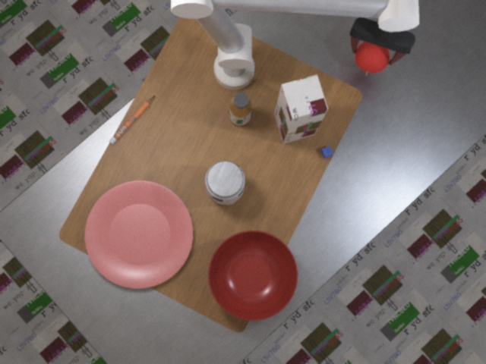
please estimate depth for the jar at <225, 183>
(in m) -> I'd estimate 1.45 m.
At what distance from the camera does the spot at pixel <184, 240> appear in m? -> Looks like 1.53 m.
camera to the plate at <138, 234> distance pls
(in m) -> 1.54 m, roughly.
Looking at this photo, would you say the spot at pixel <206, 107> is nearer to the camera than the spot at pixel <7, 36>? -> Yes
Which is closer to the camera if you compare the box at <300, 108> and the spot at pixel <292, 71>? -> I'd say the box at <300, 108>.
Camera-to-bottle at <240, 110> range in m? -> 1.47 m from the camera.
